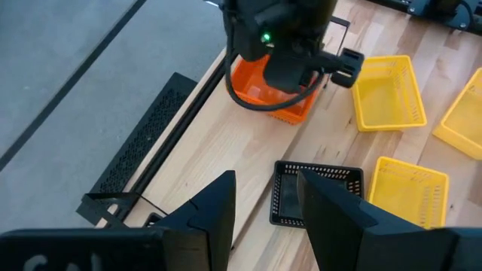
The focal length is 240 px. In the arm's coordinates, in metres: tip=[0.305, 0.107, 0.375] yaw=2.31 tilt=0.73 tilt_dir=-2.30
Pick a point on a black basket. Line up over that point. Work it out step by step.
Black basket: at (285, 214)
Going straight down, the gripper lands at: (268, 220)
Offset right in the image ~ 0.030 m
Offset up in the image ~ 0.014 m
Image right, in the arm's axes = (cos(yaw), sin(yaw)) = (cos(2.31), sin(2.31)) = (-0.674, 0.739)
Image up, in the arm's axes = (-sin(yaw), cos(yaw)) = (-0.739, -0.674)
Move = offset right * image right + offset up * image up = 0.030 * (-0.674, 0.739) + 0.014 * (-0.739, -0.674) = (-0.031, 0.013) m
Target = tip + move = (0.305, 0.107) + (-0.031, 0.013) = (0.274, 0.120) m
Distance to move = sqrt((-0.031)**2 + 0.013**2) = 0.034 m
Already lined up (within 0.02 m)? 0.034 >= 0.02, so no
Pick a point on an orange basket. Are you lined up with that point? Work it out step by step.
Orange basket: at (253, 90)
Going straight down, the gripper lands at: (268, 220)
Offset right in the image ~ -0.022 m
Offset up in the image ~ 0.268 m
Image right, in the arm's axes = (cos(yaw), sin(yaw)) = (cos(2.31), sin(2.31)) = (-0.674, 0.739)
Image up, in the arm's axes = (-sin(yaw), cos(yaw)) = (-0.739, -0.674)
Move = offset right * image right + offset up * image up = -0.022 * (-0.674, 0.739) + 0.268 * (-0.739, -0.674) = (-0.183, -0.197) m
Target = tip + move = (0.305, 0.107) + (-0.183, -0.197) = (0.122, -0.090) m
Distance to move = sqrt((-0.183)**2 + (-0.197)**2) = 0.269 m
Lined up (within 0.02 m)? 0.269 >= 0.02, so no
